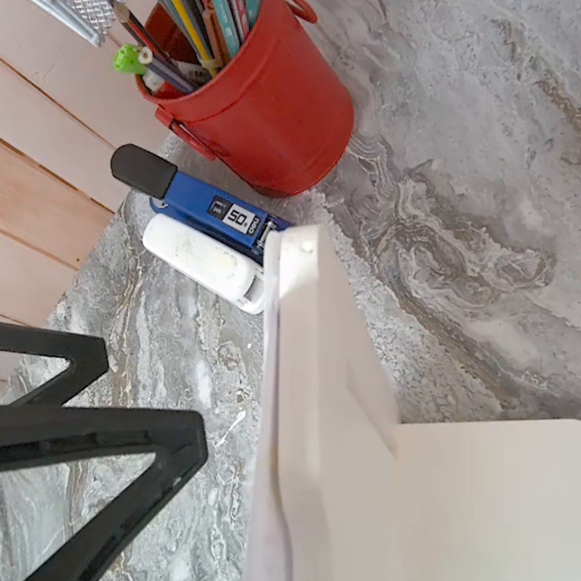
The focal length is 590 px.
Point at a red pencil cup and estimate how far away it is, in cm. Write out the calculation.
Pixel: (269, 119)
Endpoints: (203, 154), (317, 48)
Size in the image = √((317 - 203)² + (154 - 48)²) = 156 px
Actual size ≈ 9.0 cm
Distance = focal length × actual size / size in the image = 590 × 9.0 / 156 = 34.0 cm
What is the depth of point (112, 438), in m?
0.15
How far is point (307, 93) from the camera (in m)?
0.35
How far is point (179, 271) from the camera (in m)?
0.41
